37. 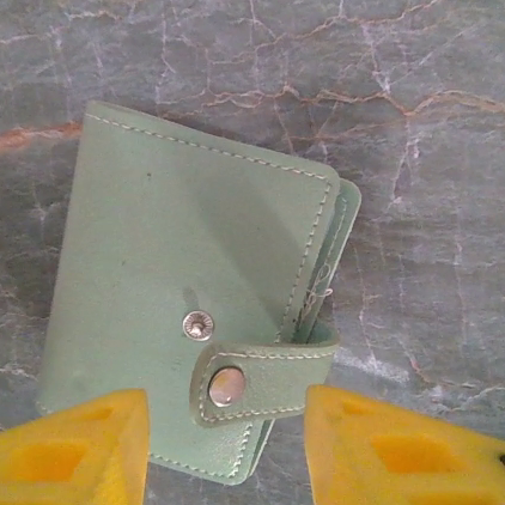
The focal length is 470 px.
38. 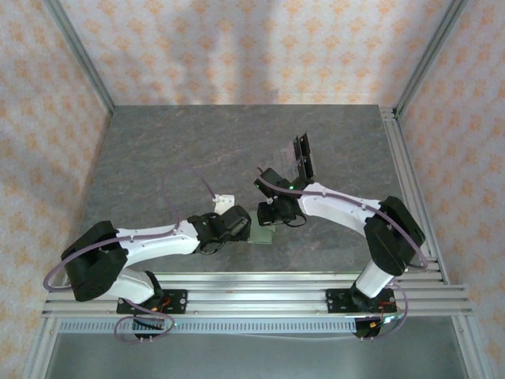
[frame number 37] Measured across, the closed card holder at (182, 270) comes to 8.3 cm.
